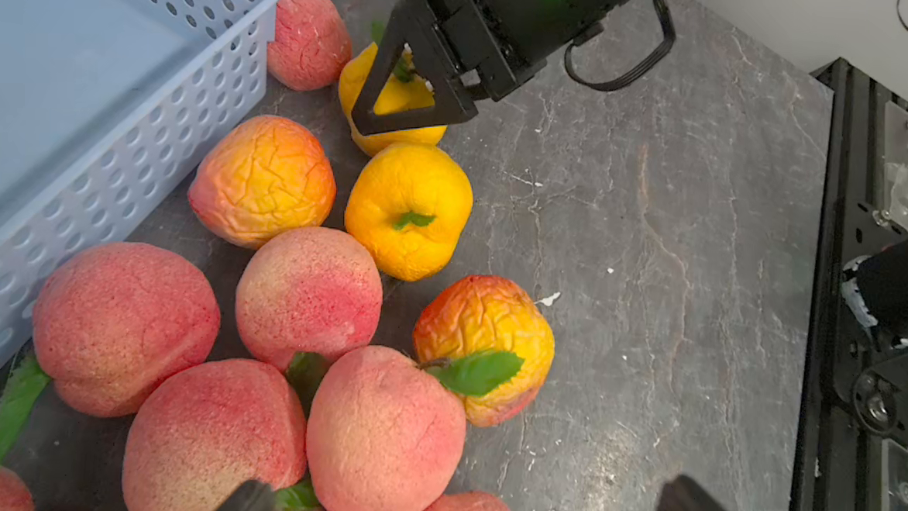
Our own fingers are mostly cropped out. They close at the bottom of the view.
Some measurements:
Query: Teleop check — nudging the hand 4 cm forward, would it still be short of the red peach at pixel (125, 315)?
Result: yep
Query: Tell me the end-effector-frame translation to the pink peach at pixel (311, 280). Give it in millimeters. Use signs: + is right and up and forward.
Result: -68, -46, 132
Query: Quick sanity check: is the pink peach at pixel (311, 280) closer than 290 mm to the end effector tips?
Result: yep
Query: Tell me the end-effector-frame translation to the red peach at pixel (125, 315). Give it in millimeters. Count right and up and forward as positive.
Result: -137, -44, 107
